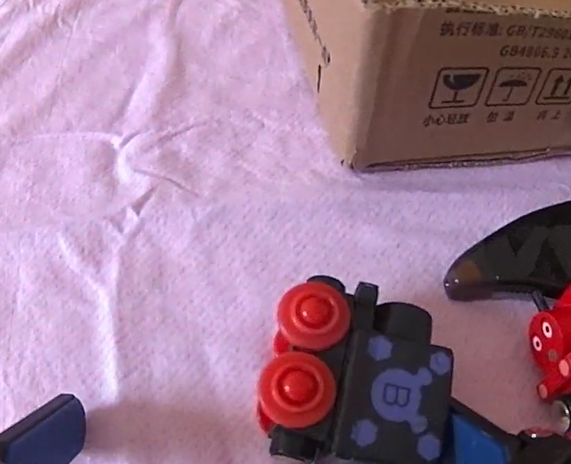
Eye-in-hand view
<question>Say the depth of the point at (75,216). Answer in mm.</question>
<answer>Its depth is about 182 mm.</answer>
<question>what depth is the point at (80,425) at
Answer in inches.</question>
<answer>Maybe 5.1 in.</answer>
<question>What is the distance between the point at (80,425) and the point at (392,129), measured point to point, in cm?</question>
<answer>I'd say 14.2 cm.</answer>
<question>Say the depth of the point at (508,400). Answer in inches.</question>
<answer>The camera is 6.0 in from the point at (508,400).</answer>
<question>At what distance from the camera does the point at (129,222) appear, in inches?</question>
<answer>About 7.2 in from the camera.</answer>
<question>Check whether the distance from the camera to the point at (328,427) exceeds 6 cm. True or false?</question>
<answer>true</answer>
